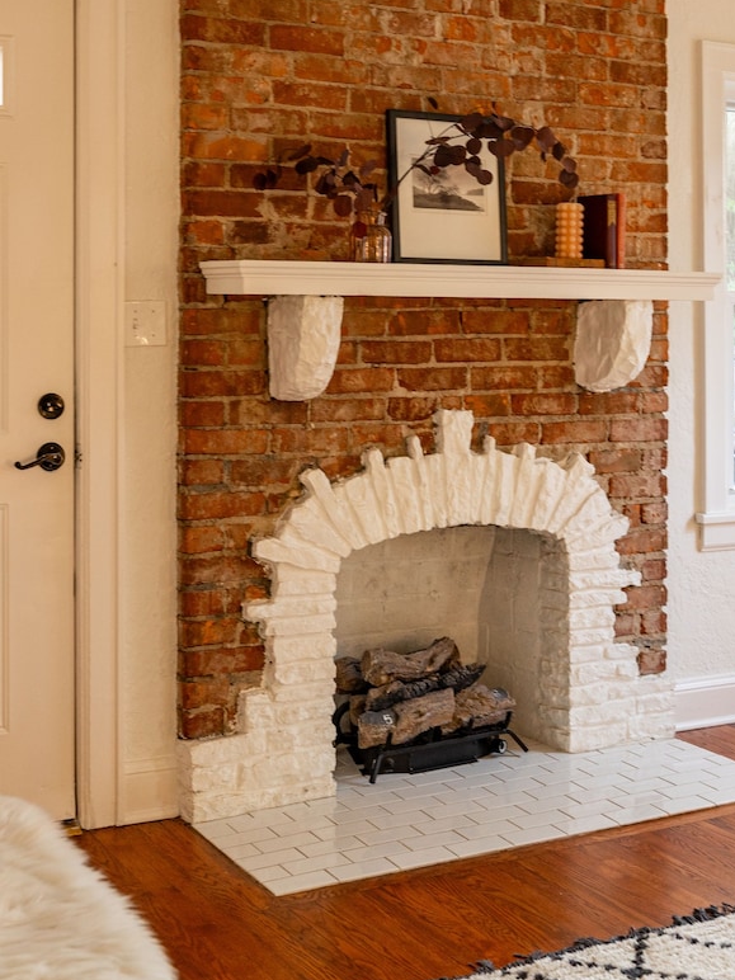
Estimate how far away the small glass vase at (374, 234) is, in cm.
319.7
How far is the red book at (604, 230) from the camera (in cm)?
353.3
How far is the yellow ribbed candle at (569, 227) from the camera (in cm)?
350.4
